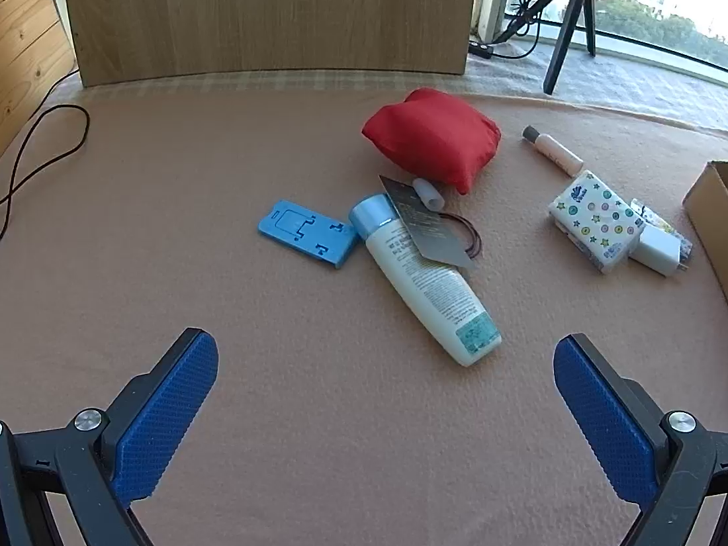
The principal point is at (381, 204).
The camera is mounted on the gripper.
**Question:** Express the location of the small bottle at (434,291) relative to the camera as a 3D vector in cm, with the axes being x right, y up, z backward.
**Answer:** [3.1, -5.2, -26.2]

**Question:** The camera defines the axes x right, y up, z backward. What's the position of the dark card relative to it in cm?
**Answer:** [3.2, -1.6, -29.7]

